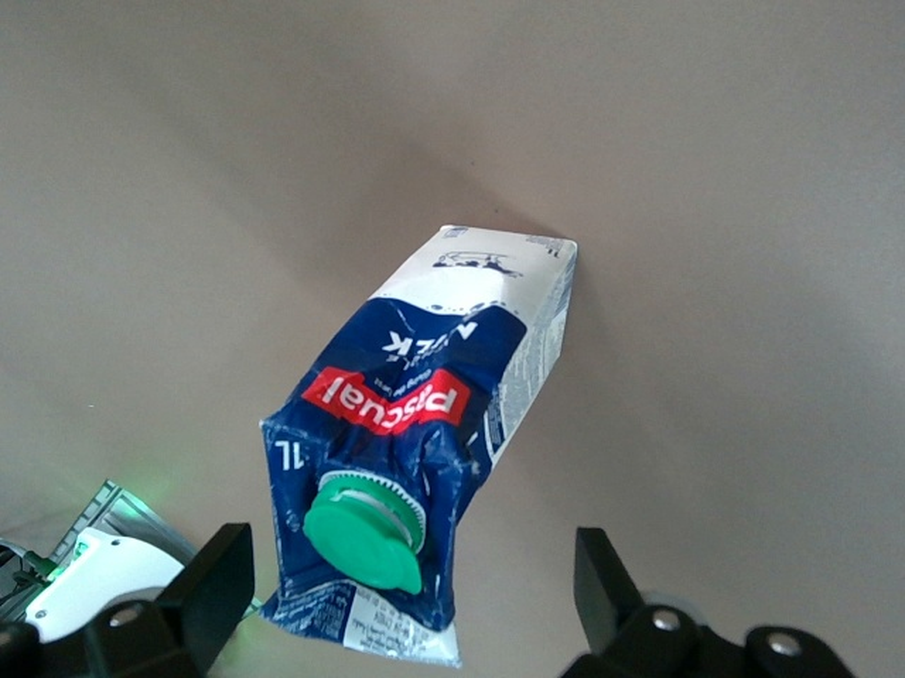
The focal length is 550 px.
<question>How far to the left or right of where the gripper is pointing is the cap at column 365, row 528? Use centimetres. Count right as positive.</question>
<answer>-1.1</answer>
